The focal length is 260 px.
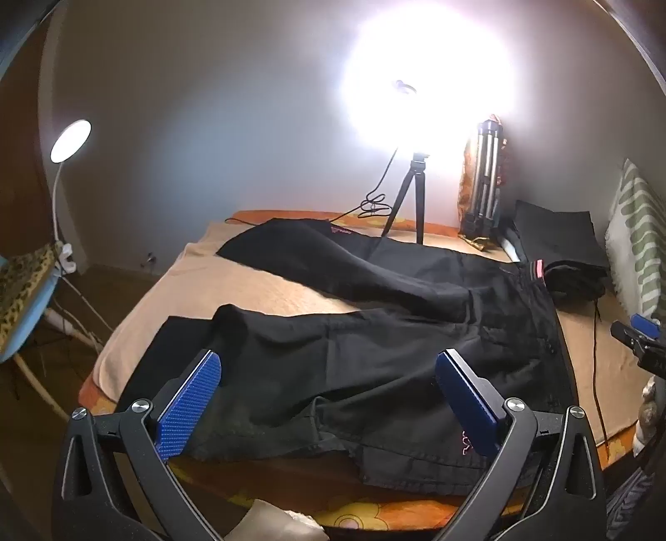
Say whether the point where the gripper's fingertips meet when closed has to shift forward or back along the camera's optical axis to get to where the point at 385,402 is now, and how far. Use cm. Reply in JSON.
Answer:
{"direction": "forward", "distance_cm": 7.9}

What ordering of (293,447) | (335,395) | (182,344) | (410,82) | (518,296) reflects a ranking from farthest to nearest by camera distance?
1. (410,82)
2. (518,296)
3. (182,344)
4. (335,395)
5. (293,447)

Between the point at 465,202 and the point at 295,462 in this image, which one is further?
the point at 465,202

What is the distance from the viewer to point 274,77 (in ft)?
1.544

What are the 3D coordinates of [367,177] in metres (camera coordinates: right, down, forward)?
(0.095, -0.241, 0.581)

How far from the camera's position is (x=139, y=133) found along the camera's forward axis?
1.898 ft

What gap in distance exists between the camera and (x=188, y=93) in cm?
50.2

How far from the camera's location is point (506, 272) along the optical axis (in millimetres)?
422

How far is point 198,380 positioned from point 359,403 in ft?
0.512

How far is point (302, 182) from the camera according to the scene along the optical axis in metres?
0.616

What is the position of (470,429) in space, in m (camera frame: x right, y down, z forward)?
(0.051, 0.054, 0.071)

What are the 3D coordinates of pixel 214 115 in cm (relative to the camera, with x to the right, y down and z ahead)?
(-30.1, -43.6, 53.8)

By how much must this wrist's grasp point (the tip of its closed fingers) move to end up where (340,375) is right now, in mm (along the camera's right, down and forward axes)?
(13, 65, 121)

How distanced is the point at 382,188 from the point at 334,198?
0.401ft

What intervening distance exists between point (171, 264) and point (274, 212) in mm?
517

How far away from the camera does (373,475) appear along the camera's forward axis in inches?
6.65

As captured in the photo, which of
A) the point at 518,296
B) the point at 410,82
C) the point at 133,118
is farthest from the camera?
the point at 133,118

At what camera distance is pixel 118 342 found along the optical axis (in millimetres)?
291

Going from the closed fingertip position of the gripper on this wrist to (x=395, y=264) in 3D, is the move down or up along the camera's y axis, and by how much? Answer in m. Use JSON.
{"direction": "up", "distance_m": 0.059}

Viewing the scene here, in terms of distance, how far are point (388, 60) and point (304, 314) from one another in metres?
0.564

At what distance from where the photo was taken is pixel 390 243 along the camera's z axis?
1.654ft

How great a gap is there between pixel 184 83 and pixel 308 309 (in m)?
0.717

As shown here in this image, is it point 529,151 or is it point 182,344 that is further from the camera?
point 529,151

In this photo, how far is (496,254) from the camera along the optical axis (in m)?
0.510

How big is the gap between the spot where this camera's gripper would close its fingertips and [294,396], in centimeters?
13.6

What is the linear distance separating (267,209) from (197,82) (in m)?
0.439

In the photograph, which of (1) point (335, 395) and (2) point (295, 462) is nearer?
(2) point (295, 462)
